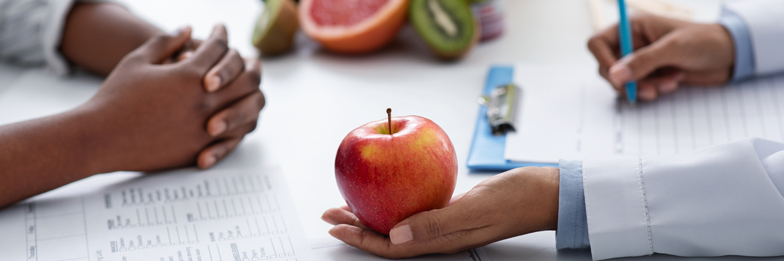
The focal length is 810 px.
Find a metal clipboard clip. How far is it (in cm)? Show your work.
Location: (501, 108)
Edges: (498, 135), (504, 84)
Size in pixels = √((504 − 498)² + (135 − 84)²) = 51 px
Real size ≈ 4.7 cm
Depth = focal length × real size ÷ size in pixels = 810 × 4.7 ÷ 51 = 74.6 cm
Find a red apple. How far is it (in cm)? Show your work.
Location: (396, 171)
Edges: (339, 188), (454, 149)
Size in pixels = √((454 − 339)² + (188 − 149)²) = 121 px
Real size ≈ 7.9 cm
Depth = focal length × real size ÷ size in pixels = 810 × 7.9 ÷ 121 = 52.9 cm
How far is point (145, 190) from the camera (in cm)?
64.4
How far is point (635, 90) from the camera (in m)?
0.759
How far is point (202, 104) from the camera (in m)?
0.677
